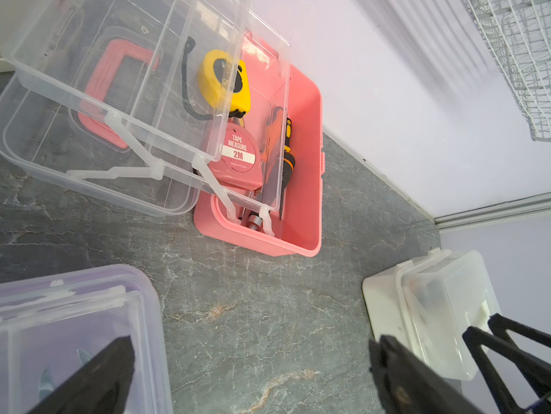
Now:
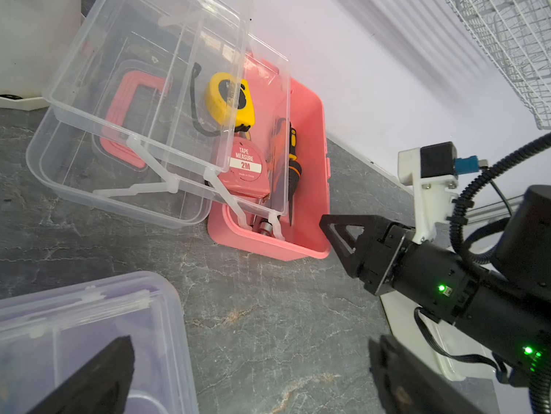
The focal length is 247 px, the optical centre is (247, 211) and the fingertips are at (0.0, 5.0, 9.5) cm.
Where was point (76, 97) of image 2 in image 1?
[50, 62]
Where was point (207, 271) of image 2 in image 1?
[191, 263]
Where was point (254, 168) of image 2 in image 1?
[247, 158]
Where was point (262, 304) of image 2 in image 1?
[247, 299]
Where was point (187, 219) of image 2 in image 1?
[172, 208]
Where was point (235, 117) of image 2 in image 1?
[229, 101]
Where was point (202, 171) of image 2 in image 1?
[191, 158]
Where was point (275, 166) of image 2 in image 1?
[269, 157]
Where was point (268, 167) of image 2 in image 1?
[262, 158]
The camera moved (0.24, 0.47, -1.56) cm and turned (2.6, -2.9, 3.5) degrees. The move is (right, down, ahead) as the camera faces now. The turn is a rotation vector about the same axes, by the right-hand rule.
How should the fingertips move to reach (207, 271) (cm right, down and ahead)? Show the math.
Same point in image 1: (191, 263)
Lens distortion: small
Without the rotation = (191, 263) rotated by (-2.6, 2.9, -3.5) degrees = (207, 277)
Shift in y = 277 - 271 = 6 px, too small to triangulate
Estimated depth: about 30.1 cm
Right of the camera: about -4.9 cm
Down from the camera: about 6.9 cm
From the fingertips = (right, down, depth) - fingertips = (-4.9, 6.9, 30.1) - (0.0, 5.0, 9.5) = (-4.9, 1.9, 20.6) cm
Would closing now pinch that exact spot? no
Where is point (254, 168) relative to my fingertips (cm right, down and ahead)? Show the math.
Same point in image 1: (247, 158)
Lens distortion: small
Without the rotation = (247, 158) rotated by (-2.6, 2.9, -3.5) degrees = (257, 169)
Shift in x = 257 - 254 = 3 px, too small to triangulate
Estimated depth: about 26.2 cm
Right of the camera: about 0.7 cm
Down from the camera: about -4.2 cm
From the fingertips = (right, down, depth) - fingertips = (0.7, -4.2, 26.2) - (0.0, 5.0, 9.5) = (0.7, -9.2, 16.7) cm
Would closing now pinch that exact spot? no
